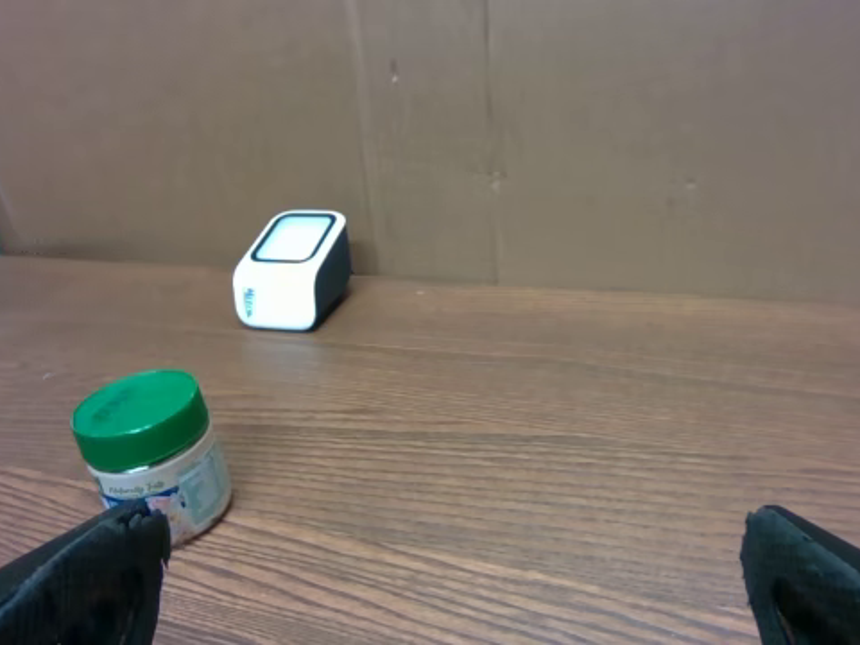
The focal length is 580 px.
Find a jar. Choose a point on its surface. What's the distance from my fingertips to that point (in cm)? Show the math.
Where the fingertips would meet: at (464, 533), depth ~ 9.5 cm
Jar: at (142, 432), depth ~ 29.8 cm
Ahead = object depth - fingertip depth = 29.8 - 9.5 = 20.3 cm
Right of the fingertips ~ -16.6 cm
Down from the fingertips ~ 2.3 cm
Straight-line distance = sqrt(ahead**2 + right**2 + down**2) = sqrt(20.3**2 + (-16.6)**2 + 2.3**2) = 26.3 cm
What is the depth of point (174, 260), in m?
0.800
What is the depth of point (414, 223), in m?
0.657
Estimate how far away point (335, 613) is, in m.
0.290
